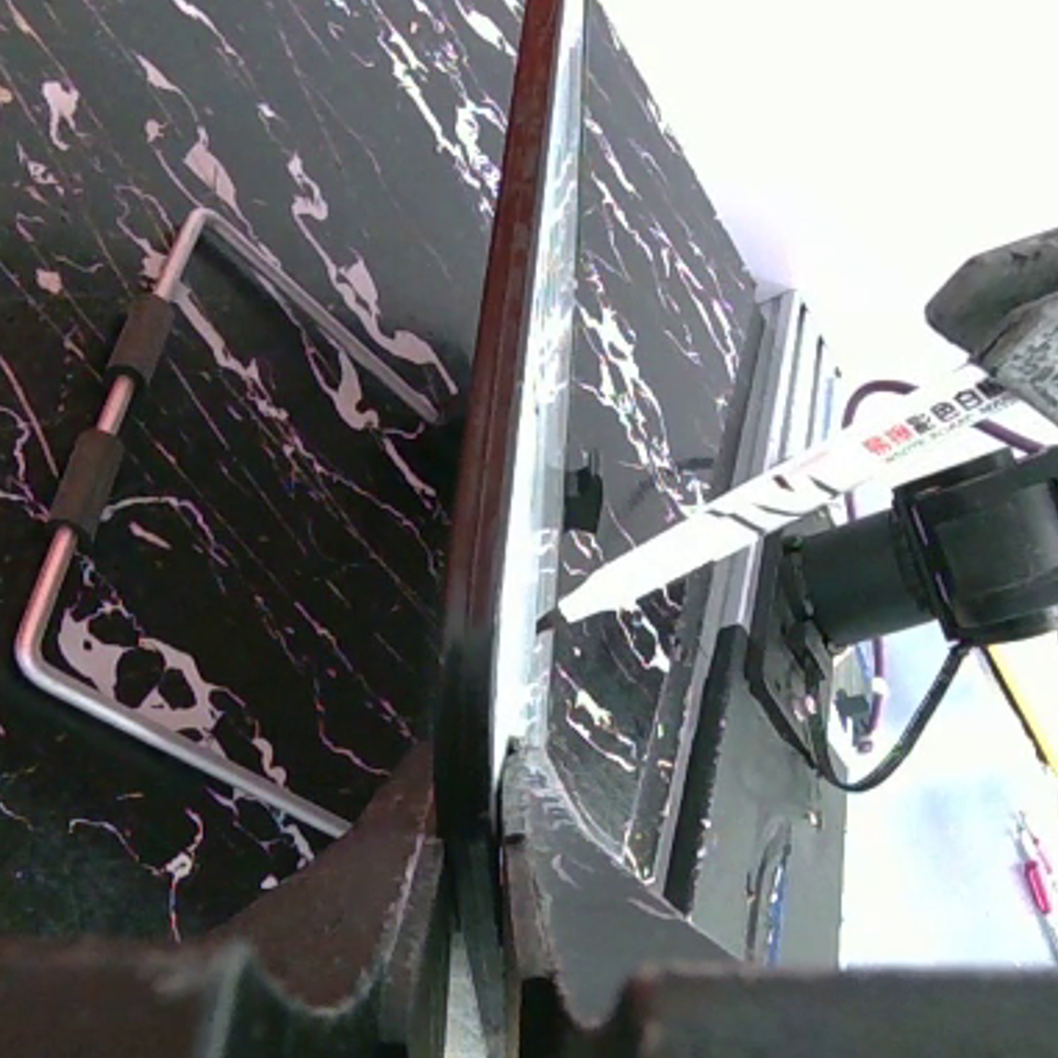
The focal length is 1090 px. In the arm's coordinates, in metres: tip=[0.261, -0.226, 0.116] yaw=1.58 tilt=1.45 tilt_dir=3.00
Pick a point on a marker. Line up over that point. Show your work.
Marker: pixel (792, 490)
Going straight down, the gripper lands at: (56, 902)
Gap right in the picture ≈ 0.052 m
Gap up in the picture ≈ 0.063 m
Picture right, in the arm's axes = (cos(yaw), sin(yaw)) = (cos(1.58), sin(1.58)) = (-0.009, 1.000)
Picture up, in the arm's axes = (-sin(yaw), cos(yaw)) = (-1.000, -0.009)
Move = gap right * picture right + gap up * picture up = 0.052 * (-0.009, 1.000) + 0.063 * (-1.000, -0.009) = (-0.063, 0.051) m
Goal = tip + move = (0.261, -0.226) + (-0.063, 0.051) = (0.198, -0.175) m
Distance to move = sqrt((-0.063)^2 + 0.051^2) = 0.081 m
Lined up already (within 0.02 m)? 0.081 >= 0.02, so no
